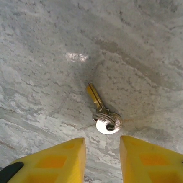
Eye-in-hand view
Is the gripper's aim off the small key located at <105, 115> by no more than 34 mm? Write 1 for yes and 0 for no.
1
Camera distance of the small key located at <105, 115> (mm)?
93
